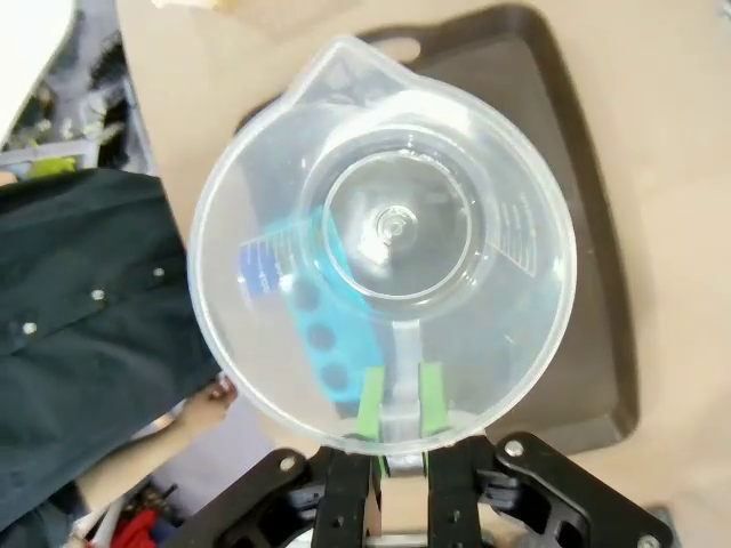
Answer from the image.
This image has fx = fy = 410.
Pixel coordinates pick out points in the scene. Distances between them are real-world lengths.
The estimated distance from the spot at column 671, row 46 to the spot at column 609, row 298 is 226 millimeters.
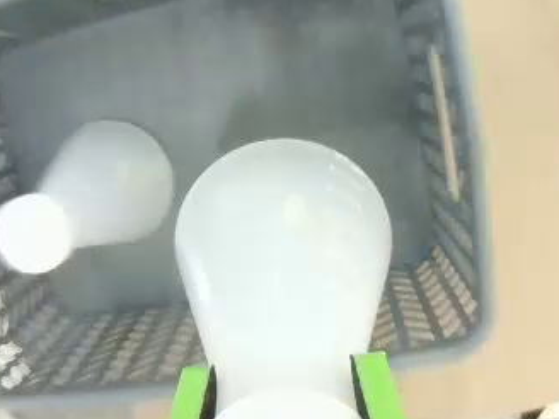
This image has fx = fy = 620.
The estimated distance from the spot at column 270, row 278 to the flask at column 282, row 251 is 13 millimeters.
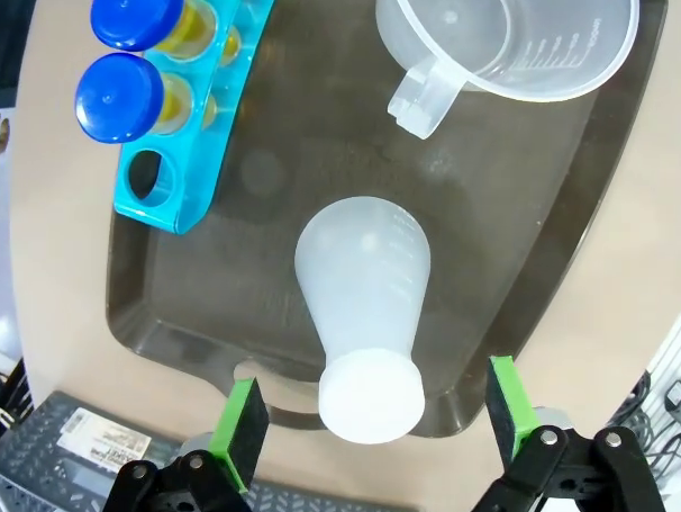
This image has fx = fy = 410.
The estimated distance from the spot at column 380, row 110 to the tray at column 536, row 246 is 138 millimeters.
